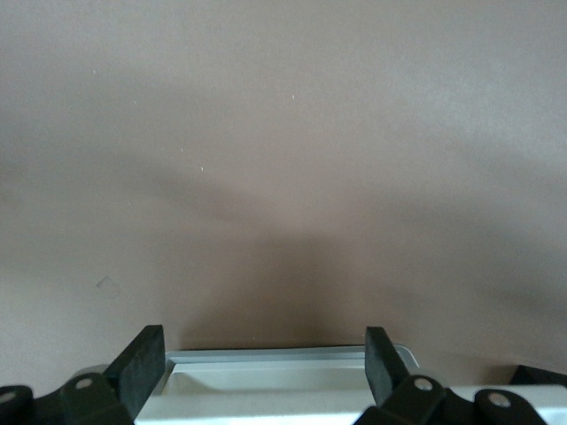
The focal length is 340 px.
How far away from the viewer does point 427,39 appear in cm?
29.3

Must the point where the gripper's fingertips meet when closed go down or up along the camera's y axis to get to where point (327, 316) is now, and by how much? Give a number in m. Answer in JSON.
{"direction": "down", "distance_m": 0.050}

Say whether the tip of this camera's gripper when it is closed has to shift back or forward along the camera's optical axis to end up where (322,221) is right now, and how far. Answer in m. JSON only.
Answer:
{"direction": "forward", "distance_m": 0.184}

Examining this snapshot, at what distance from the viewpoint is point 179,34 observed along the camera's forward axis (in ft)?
0.97

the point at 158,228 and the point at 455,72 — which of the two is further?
the point at 158,228

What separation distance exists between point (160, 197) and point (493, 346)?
40.3cm

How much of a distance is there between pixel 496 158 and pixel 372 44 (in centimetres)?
15.9

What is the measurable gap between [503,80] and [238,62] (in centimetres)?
23.5

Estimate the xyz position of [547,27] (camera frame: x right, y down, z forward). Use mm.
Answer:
(220, -159, 288)

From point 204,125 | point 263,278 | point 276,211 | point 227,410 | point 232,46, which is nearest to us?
point 227,410

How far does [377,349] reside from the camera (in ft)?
0.43

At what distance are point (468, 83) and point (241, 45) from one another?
204mm

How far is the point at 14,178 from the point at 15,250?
0.266 ft

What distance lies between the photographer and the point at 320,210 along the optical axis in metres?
0.34

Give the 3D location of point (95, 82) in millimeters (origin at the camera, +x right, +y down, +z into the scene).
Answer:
(-175, -122, 311)

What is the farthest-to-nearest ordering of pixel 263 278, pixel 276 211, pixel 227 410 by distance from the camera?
1. pixel 263 278
2. pixel 276 211
3. pixel 227 410

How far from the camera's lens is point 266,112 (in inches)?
12.43

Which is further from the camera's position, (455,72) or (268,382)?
(268,382)

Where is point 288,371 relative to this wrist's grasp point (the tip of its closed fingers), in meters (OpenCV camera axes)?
(0.013, 0.109, 0.213)

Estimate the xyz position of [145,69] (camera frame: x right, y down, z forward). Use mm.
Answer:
(-126, -132, 306)

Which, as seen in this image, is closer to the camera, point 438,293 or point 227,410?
point 227,410

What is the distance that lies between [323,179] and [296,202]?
0.116ft

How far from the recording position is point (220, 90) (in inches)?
12.23

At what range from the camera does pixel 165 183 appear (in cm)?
34.0

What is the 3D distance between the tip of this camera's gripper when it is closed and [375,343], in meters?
0.06

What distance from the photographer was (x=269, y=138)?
1.060 feet

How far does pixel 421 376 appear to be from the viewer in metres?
0.11
